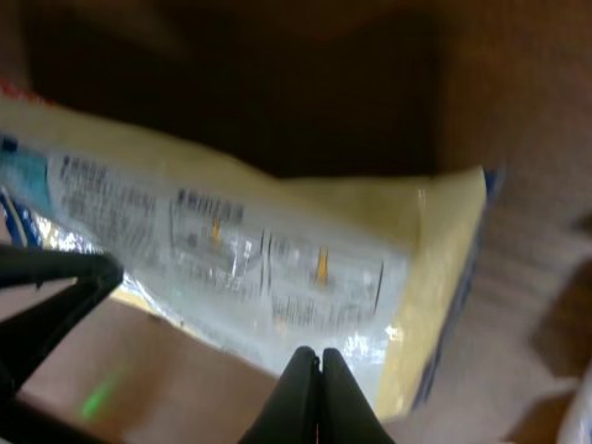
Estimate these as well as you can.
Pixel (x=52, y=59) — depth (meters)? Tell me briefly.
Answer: Estimated at 0.174 metres.
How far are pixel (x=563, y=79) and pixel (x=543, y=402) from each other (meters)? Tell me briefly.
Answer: 0.138 metres or so.
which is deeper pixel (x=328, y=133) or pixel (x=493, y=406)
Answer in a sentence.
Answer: Pixel (x=493, y=406) is further away.
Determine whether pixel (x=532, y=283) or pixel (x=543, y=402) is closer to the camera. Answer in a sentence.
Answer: The nearer one is pixel (x=532, y=283).
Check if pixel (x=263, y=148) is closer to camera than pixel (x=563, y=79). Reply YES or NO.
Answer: NO
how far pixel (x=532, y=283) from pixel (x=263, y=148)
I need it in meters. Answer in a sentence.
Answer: My estimate is 0.114 metres.
